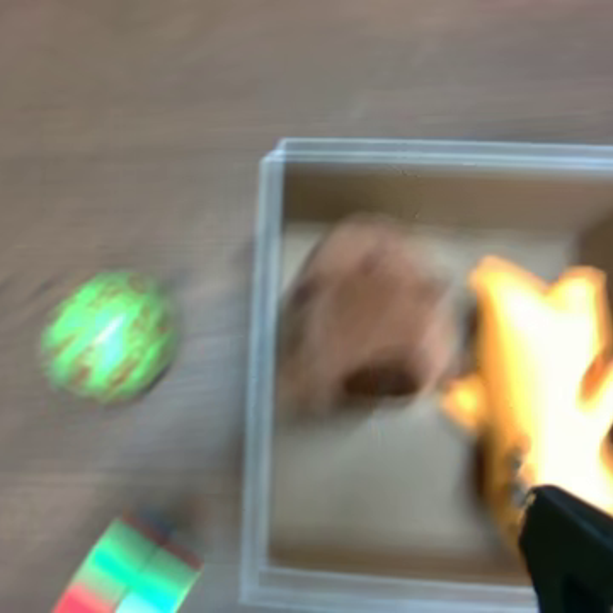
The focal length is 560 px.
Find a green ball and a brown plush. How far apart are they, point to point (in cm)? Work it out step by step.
Green ball: pixel (109, 334), depth ~ 27.4 cm
Brown plush: pixel (366, 317), depth ~ 22.6 cm
Difference across the image ~ 11.8 cm
Depth difference = 27.4 - 22.6 = 4.8 cm
Total distance = sqrt(difference across the image**2 + depth difference**2) = sqrt(11.8**2 + 4.8**2) = 12.7 cm
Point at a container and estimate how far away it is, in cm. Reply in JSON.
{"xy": [370, 538], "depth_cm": 30.6}
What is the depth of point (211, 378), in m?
0.331
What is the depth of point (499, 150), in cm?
35.5
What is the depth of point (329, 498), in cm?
31.2
